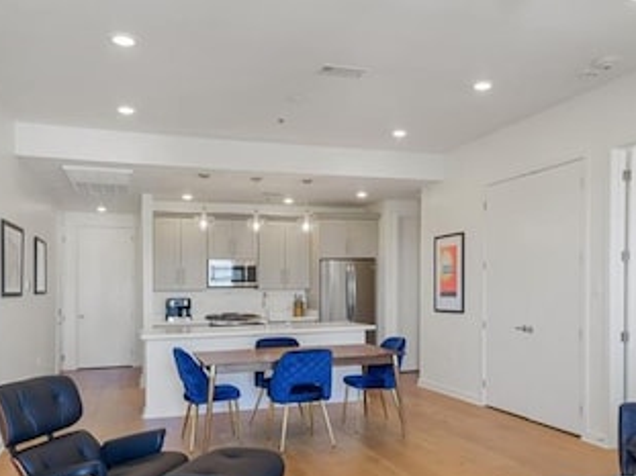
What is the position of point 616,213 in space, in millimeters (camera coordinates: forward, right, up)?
(4540, 2349, 187)

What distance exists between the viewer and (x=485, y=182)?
6282 mm

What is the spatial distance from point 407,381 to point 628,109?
469cm

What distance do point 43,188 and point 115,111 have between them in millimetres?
2490

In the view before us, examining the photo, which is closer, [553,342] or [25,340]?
[553,342]

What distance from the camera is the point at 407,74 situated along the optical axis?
14.7ft

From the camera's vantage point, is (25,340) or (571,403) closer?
(571,403)

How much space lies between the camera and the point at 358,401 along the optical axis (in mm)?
6361

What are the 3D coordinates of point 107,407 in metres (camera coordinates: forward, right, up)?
(6.38, -2.21, -1.81)

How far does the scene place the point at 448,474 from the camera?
12.8ft

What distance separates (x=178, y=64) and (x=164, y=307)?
205 inches

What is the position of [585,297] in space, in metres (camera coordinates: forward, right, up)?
(4.74, 2.22, -0.49)

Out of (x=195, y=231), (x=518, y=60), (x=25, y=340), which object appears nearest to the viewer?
(x=518, y=60)

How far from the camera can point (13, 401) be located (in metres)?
2.97

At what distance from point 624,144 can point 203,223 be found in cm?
540

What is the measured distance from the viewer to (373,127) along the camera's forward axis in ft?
19.4

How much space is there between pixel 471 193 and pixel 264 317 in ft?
13.3

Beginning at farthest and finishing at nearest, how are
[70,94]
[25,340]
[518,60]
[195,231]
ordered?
[195,231] → [25,340] → [70,94] → [518,60]

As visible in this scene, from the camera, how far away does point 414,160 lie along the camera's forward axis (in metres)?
7.05

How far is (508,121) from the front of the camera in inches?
226

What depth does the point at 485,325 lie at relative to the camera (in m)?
6.20

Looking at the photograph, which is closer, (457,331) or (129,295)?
(457,331)

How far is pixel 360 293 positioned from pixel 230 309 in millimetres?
2032
